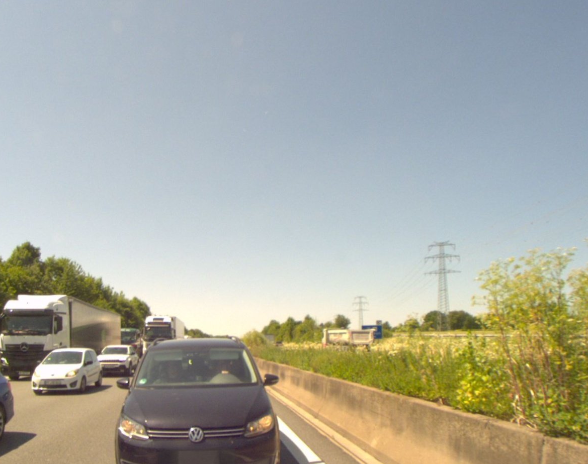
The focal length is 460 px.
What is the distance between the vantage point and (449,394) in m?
5.61

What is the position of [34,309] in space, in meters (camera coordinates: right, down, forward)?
(-11.37, 3.07, 18.17)

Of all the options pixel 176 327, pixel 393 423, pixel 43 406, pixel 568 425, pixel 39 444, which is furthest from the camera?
pixel 176 327

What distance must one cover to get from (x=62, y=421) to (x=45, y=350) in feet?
34.8

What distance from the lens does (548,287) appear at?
4265mm

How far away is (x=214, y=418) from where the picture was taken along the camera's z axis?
4.40 metres

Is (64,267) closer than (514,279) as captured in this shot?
No

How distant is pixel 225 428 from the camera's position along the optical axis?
416 centimetres

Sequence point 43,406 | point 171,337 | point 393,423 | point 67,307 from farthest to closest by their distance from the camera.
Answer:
1. point 171,337
2. point 67,307
3. point 43,406
4. point 393,423

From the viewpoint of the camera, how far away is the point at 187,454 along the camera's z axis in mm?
3802

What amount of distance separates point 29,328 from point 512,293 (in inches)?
839

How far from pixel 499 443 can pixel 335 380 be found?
5341mm

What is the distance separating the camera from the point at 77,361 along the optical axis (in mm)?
15357

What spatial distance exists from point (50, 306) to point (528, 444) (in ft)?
63.9

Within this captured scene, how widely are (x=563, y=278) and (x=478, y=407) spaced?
148 cm

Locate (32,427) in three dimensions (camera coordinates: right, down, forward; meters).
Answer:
(-5.29, 3.80, 7.90)

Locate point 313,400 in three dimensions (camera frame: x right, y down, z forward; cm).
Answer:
(44, 369, 1000)

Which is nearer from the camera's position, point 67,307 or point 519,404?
point 519,404

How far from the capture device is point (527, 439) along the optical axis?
3804 mm

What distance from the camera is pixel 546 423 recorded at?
3.69 metres

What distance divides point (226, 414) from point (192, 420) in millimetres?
356

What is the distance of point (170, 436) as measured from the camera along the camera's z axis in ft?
12.8

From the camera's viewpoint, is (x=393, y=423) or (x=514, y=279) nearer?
(x=514, y=279)
